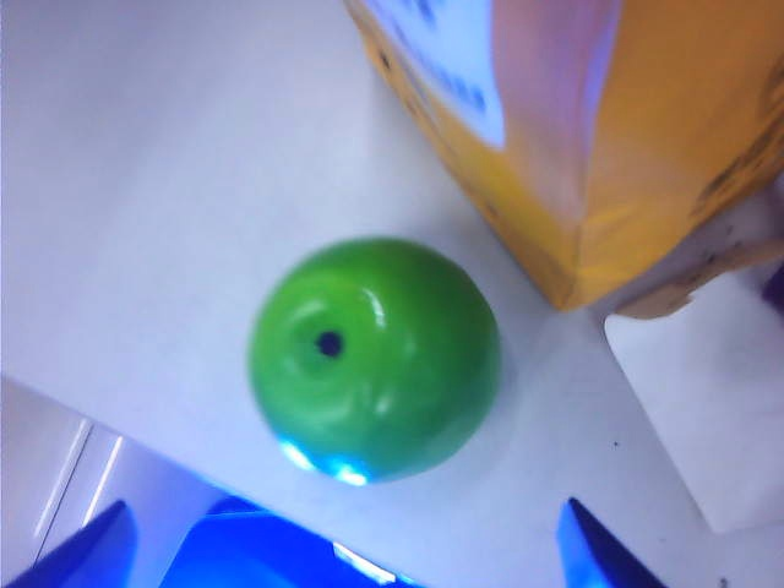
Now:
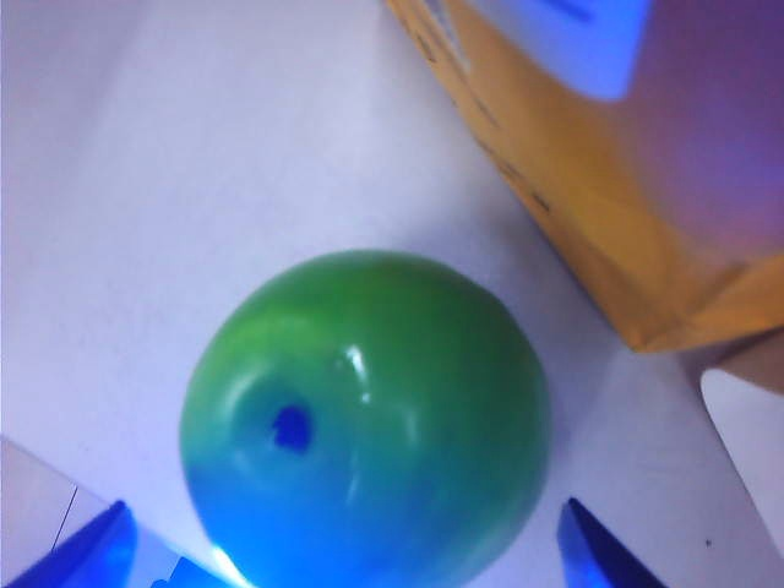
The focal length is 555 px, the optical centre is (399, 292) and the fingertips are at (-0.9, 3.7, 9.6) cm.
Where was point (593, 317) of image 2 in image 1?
[532, 292]
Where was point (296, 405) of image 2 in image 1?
[332, 329]
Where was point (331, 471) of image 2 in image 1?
[355, 369]
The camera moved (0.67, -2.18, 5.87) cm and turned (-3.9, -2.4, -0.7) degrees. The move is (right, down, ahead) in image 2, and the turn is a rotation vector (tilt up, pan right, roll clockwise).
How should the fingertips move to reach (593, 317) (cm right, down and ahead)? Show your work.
Same point in image 1: (532, 292)
Lens distortion: small
With the camera's turn undone = (532, 292) rotated by (3.9, 2.4, 0.7) degrees = (557, 256)
Parallax in y = 256 - 317 = -61 px
Pixels from centre = 256 - 292 = -36 px
Depth = (focal length × move down - pixels from centre × move ahead) / parallax = (555 × (-2.18) - (-36) × 5.87) / (-61) = (-1209.9 - (-211.32)) / (-61) = -998.58 / (-61) = 16.4 cm
Right of the camera = (x - centre x) × depth / focal length = (593 - 399) × 16.4 / 555 = 5.7 cm
Down from the camera = (y - centre y) × depth / focal length = (317 - 292) × 16.4 / 555 = 0.7 cm
From the fingertips = (right, down, depth) - fingertips = (5.7, 0.7, 16.4) - (-0.9, 3.7, 9.6) = (6.6, -3.0, 6.8) cm
Between the fingers? no
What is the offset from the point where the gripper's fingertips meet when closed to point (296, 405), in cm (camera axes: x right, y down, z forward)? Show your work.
Same point in image 1: (332, 329)
Lens distortion: small
With the camera's turn undone = (332, 329) rotated by (3.9, 2.4, 0.7) degrees = (355, 290)
Parallax in y = 290 - 405 = -115 px
Pixels from centre = 290 - 292 = -2 px
Depth = (focal length × move down - pixels from centre × move ahead) / parallax = (555 × (-2.18) - (-2) × 5.87) / (-115) = (-1209.9 - (-11.74)) / (-115) = -1198.16 / (-115) = 10.4 cm
Right of the camera = (x - centre x) × depth / focal length = (296 - 399) × 10.4 / 555 = -1.9 cm
Down from the camera = (y - centre y) × depth / focal length = (405 - 292) × 10.4 / 555 = 2.1 cm
From the fingertips = (right, down, depth) - fingertips = (-1.9, 2.1, 10.4) - (-0.9, 3.7, 9.6) = (-1.0, -1.6, 0.8) cm
Between the fingers? no
